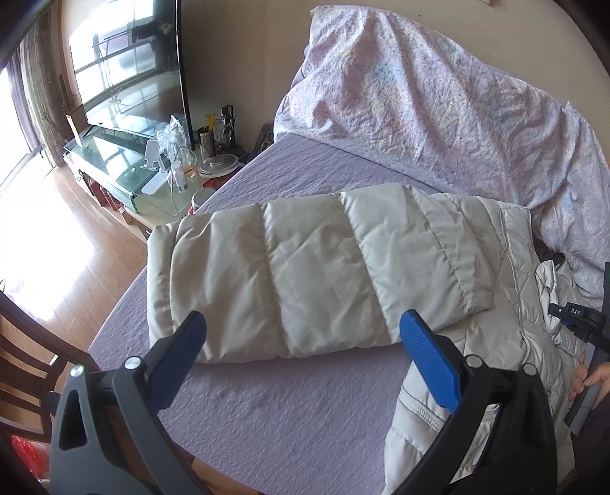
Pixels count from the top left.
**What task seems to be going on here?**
Folding or arranging a jacket

**What depth does the camera see the cream quilted puffer jacket located at x=305, y=267 at (cm)?**
21.1

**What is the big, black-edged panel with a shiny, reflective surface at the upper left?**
A television

**When you look at this photo, can you tell me which of the two, the purple bed sheet located at x=286, y=411 or the rumpled floral duvet located at x=439, y=95, is positioned farther away from the camera that took it?**
rumpled floral duvet

**Which is nearest the camera out of the point at x=363, y=411 and the point at x=468, y=224?**
point at x=363, y=411

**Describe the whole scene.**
A pale puffer jacket is spread out on a bed with a purple-grey sheet, and a bunched-up patterned cover lies behind it. To the left are a television, a glass-topped stand with assorted items on it, a wooden chair and a sunlit wood floor. Gripper fingers reach in from the bottom, and a hand holding a dark device is visible at the right edge.

